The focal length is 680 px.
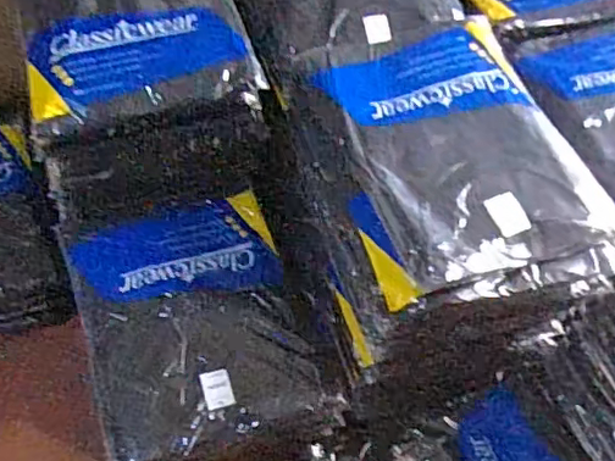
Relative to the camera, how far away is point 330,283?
2.394 ft

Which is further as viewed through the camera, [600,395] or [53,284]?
[53,284]

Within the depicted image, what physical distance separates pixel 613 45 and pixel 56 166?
25.13 inches

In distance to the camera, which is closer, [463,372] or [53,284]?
[463,372]

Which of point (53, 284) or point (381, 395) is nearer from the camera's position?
point (381, 395)

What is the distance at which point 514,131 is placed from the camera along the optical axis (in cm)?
63.7

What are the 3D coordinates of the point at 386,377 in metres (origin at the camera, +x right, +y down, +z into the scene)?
(0.084, 0.159, 0.739)

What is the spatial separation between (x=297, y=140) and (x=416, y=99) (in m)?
0.138

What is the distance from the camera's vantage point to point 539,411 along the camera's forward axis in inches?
29.70

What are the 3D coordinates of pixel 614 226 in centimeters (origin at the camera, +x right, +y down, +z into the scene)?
(26.3, -0.3, 61.0)

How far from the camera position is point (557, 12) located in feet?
2.863

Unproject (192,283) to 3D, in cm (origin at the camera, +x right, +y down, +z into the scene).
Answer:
(-11.9, 5.4, 69.0)

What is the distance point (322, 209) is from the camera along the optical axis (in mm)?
753

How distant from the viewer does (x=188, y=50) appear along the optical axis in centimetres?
69.1

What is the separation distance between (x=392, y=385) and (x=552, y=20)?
475mm

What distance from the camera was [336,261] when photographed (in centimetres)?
74.7

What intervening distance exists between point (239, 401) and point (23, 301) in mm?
366

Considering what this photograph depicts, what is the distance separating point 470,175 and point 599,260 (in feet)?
0.430

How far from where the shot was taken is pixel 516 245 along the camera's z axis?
576 millimetres

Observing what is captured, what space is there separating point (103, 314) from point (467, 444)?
407 millimetres

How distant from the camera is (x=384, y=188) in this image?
0.587m
